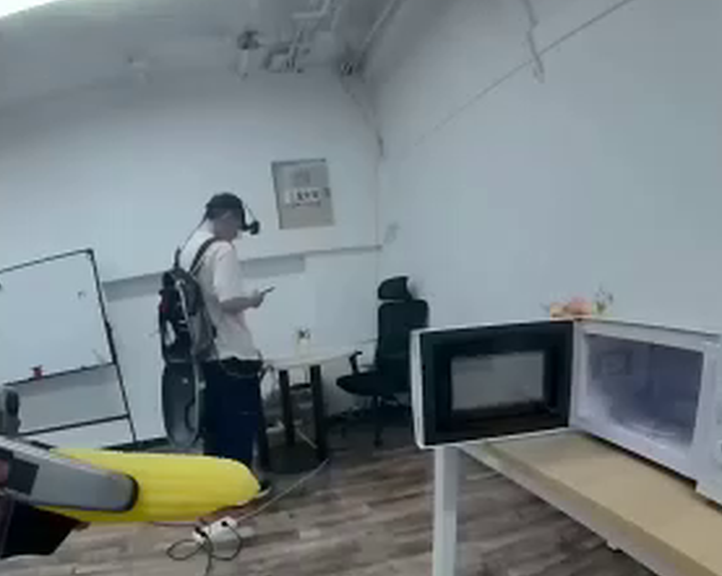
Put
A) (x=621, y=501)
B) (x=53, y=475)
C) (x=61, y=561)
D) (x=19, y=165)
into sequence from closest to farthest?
(x=53, y=475)
(x=621, y=501)
(x=61, y=561)
(x=19, y=165)

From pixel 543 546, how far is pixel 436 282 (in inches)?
72.32

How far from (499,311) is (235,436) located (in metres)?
1.595

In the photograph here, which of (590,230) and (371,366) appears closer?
(590,230)

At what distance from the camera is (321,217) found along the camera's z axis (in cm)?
336.0

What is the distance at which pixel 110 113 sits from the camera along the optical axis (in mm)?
2828

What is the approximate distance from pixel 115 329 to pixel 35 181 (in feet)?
4.620

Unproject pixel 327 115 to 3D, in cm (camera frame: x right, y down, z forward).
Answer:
(-24.3, -146.7, 344.6)

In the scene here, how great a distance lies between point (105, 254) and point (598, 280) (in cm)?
311.6

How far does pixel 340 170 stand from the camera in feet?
11.293

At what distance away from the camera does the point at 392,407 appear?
10.688ft

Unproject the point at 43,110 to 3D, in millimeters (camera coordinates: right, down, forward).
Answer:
(-2420, -1655, 2628)

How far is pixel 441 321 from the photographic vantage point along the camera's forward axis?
9.375ft

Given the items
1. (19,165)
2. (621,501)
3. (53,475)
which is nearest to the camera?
(53,475)

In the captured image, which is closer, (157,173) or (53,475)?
(53,475)

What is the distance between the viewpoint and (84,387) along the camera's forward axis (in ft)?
8.222

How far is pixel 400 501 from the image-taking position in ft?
6.133

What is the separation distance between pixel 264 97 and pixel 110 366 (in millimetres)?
2529

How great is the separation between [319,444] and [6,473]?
249.5 centimetres

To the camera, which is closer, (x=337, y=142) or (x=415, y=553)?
(x=415, y=553)

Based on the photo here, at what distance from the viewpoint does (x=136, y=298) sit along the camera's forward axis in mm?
2759

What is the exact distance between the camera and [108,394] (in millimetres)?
2574

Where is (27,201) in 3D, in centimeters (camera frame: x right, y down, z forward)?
(-252.5, -87.4, 252.3)
